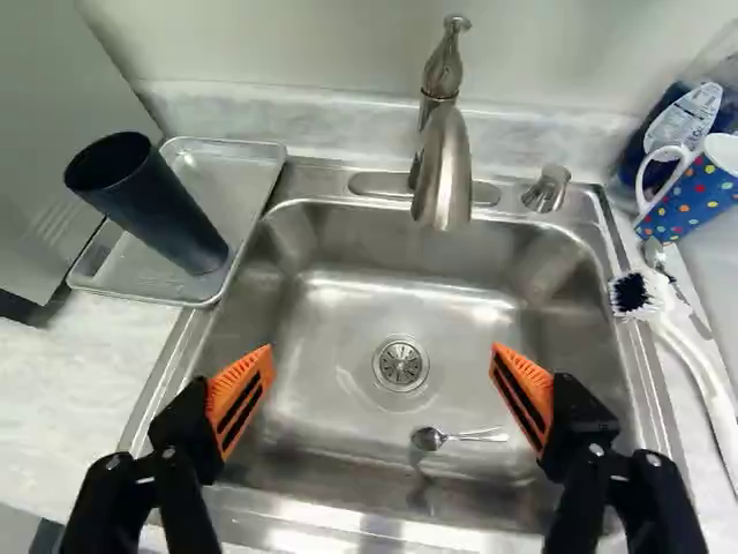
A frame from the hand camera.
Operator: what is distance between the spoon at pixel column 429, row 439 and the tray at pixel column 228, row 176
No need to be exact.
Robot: 23 inches
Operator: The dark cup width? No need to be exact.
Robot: 3 inches
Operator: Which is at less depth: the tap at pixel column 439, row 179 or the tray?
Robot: the tap
